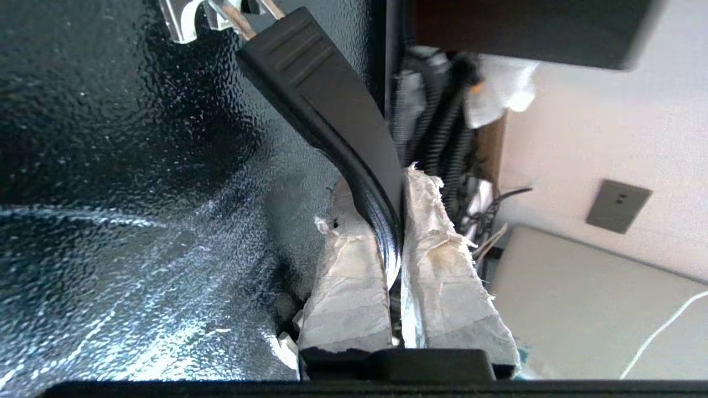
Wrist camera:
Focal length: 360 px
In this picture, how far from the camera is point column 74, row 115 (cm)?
10.4
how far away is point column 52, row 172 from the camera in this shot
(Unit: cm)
10.4
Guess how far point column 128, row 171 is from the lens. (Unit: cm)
12.3
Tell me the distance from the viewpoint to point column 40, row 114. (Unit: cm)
9.7
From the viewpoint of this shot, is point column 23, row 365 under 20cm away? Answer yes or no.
Yes
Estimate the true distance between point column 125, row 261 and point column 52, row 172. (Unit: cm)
4.2
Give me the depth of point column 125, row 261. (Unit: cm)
13.2
